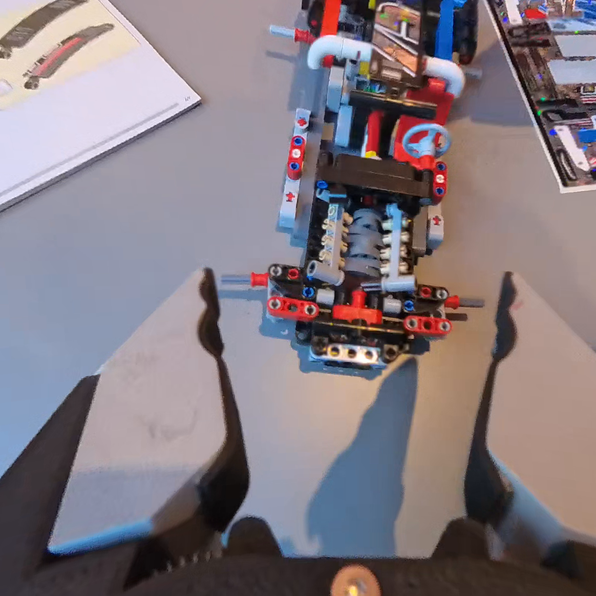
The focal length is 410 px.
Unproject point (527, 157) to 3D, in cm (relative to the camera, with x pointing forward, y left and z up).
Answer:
(25.6, -15.4, 9.4)

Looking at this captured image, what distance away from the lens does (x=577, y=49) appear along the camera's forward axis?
11.39 inches

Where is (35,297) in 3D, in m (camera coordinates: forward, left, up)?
(0.217, 0.121, 0.000)

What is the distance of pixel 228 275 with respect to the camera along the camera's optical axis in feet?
0.679

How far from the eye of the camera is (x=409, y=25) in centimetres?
19.2

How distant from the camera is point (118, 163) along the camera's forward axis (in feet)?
0.797

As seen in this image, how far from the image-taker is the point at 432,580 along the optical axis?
0.048m

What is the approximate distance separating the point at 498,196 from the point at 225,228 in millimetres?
167

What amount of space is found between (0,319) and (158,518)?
188 mm

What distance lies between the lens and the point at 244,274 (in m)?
0.223

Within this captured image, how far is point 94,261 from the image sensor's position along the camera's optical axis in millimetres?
224

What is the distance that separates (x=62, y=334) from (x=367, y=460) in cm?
15.5

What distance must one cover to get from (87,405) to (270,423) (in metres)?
0.123

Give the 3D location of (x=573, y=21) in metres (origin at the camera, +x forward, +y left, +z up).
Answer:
(0.299, -0.218, 0.218)

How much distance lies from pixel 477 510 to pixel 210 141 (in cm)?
23.5

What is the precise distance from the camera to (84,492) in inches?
2.76

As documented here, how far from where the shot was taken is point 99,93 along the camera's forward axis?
0.254 m

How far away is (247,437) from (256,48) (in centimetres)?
23.7
